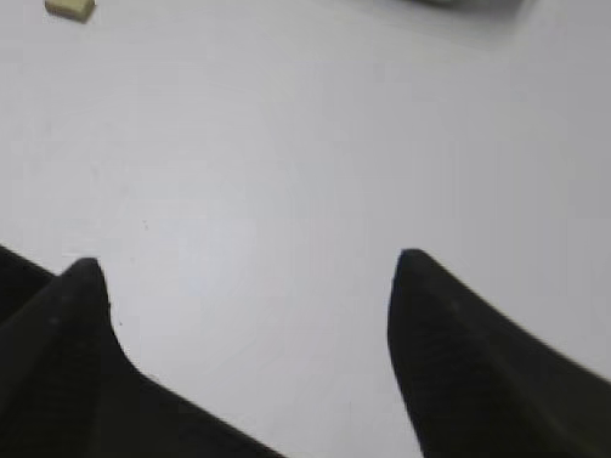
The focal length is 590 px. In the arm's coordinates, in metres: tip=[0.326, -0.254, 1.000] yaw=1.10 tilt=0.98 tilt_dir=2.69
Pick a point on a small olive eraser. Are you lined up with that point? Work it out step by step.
Small olive eraser: pixel (66, 1)
Where the gripper would land, going straight down: (260, 456)
Error right in the picture ~ -0.141 m
Error up in the picture ~ 0.317 m
Picture right, in the arm's axes = (cos(yaw), sin(yaw)) = (cos(1.10), sin(1.10)) = (0.454, 0.891)
Picture up, in the arm's axes = (-sin(yaw), cos(yaw)) = (-0.891, 0.454)
Move = error right * picture right + error up * picture up = -0.141 * (0.454, 0.891) + 0.317 * (-0.891, 0.454) = (-0.346, 0.018) m
New position = tip + move = (0.326, -0.254) + (-0.346, 0.018) = (-0.020, -0.236) m
Distance to move = sqrt((-0.346)**2 + 0.018**2) = 0.346 m
Lined up (within 0.02 m)? 0.346 >= 0.02, so no
